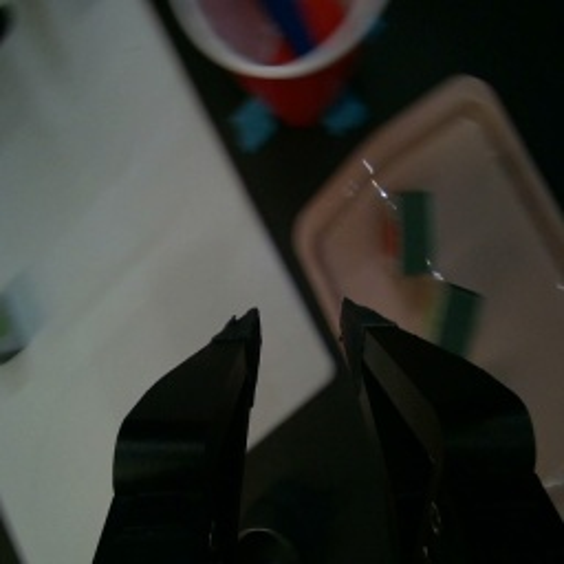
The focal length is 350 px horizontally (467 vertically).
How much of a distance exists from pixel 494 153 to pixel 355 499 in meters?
0.201

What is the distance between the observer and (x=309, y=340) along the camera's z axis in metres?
0.246

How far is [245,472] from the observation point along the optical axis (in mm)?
252

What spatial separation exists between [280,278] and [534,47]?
0.206m

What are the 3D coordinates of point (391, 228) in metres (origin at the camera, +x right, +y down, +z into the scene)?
(0.074, -0.028, 0.239)

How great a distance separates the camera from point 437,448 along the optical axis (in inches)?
2.90

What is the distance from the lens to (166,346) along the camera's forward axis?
0.261 meters

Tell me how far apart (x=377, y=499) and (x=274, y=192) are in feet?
0.583

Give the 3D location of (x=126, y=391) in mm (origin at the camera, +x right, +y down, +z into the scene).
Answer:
(-122, 63, 265)

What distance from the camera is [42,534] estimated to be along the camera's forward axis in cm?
27.4

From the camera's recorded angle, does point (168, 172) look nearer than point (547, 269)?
No

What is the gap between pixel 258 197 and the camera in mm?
252

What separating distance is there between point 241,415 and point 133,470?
48mm

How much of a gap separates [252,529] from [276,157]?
19.0 cm

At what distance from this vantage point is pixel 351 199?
9.54 inches

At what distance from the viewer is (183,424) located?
2.91 inches

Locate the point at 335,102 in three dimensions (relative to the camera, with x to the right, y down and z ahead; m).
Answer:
(0.037, -0.096, 0.244)

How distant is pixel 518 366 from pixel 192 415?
0.232 meters

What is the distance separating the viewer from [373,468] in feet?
0.784
